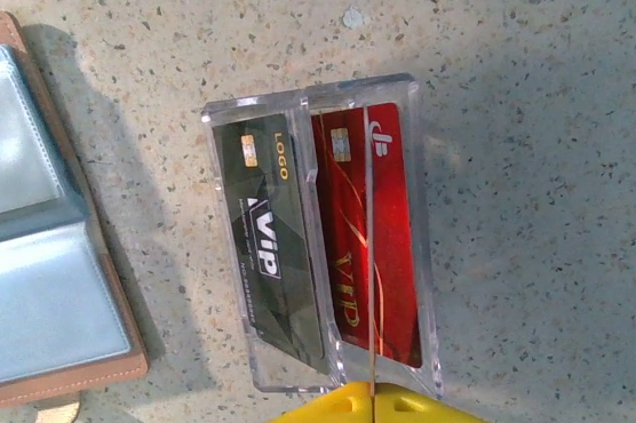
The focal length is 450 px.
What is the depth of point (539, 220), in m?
0.195
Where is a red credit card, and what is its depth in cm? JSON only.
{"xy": [339, 129], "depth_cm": 14.5}
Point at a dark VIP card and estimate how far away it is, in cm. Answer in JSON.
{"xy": [255, 149], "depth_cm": 15.6}
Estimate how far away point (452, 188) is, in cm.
19.2
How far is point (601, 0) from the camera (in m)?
0.174
